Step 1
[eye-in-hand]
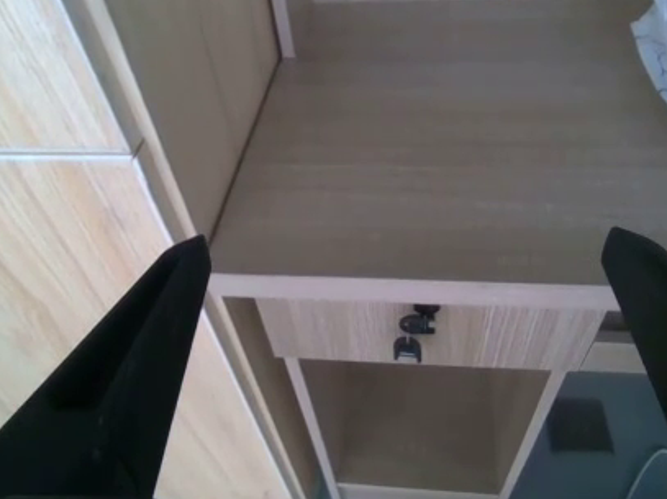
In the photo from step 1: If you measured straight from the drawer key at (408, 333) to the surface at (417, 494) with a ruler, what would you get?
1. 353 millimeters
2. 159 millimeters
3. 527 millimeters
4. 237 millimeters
3
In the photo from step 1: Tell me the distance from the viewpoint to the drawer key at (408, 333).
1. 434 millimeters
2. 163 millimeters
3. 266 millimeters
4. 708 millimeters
1
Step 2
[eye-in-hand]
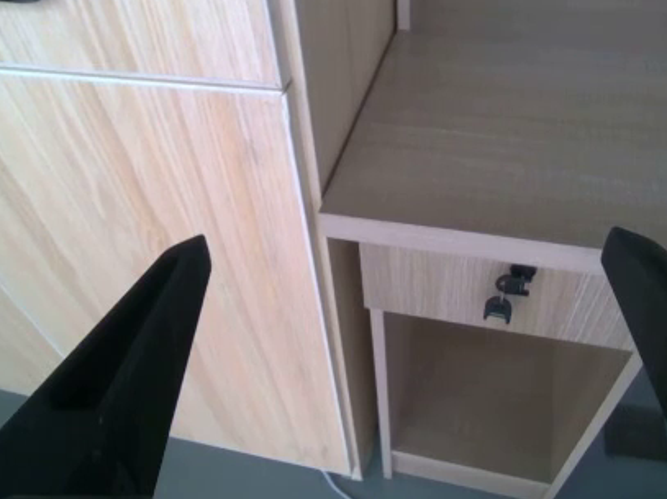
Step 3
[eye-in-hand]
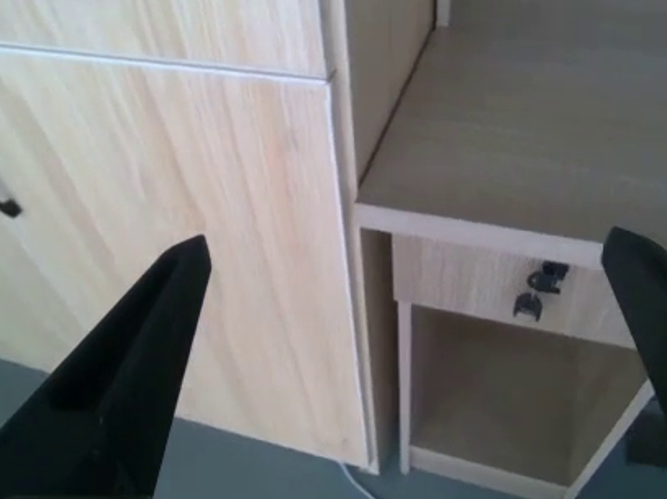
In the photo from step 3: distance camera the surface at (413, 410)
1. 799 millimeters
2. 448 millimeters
1
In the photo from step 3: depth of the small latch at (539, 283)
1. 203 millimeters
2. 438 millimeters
2
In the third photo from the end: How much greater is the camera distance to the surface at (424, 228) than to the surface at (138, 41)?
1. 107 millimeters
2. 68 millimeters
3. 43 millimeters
1
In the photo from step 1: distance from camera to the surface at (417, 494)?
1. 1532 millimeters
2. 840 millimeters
2
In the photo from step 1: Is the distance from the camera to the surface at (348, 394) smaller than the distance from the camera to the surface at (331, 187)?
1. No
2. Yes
1
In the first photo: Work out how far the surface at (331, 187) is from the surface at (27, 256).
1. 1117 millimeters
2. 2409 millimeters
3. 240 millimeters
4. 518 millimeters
3
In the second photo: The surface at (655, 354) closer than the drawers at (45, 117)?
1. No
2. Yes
2
